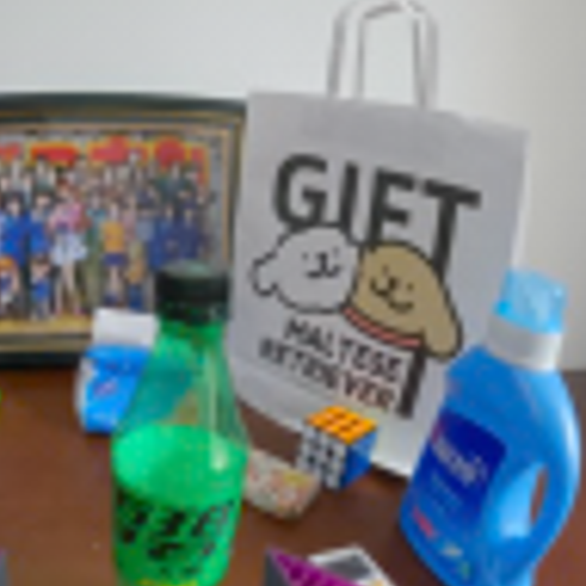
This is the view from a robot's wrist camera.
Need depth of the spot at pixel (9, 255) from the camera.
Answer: 59.9 centimetres.
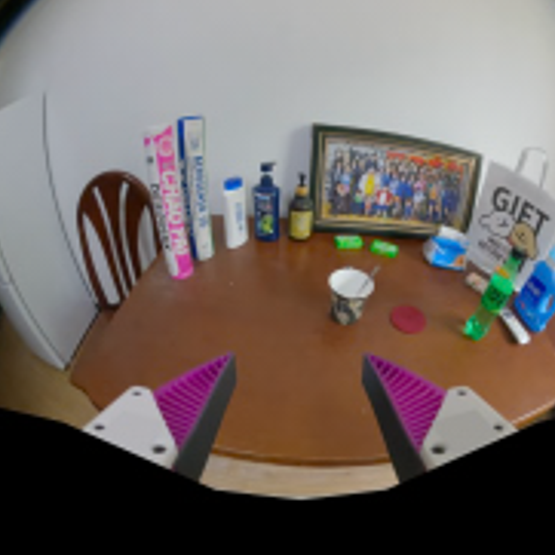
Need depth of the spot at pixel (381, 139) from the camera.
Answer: 70.9 centimetres.
